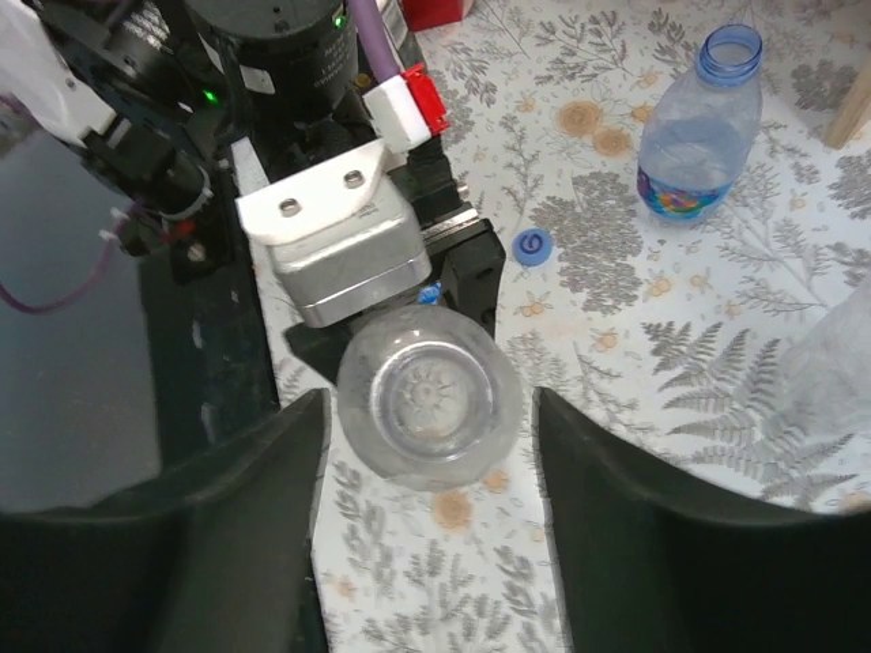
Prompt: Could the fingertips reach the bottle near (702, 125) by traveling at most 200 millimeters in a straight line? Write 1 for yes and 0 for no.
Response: 0

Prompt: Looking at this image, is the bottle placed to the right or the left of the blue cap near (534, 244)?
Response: Right.

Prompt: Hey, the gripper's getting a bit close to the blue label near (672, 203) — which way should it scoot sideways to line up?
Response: Right.

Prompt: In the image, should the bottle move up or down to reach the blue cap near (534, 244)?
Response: Down.

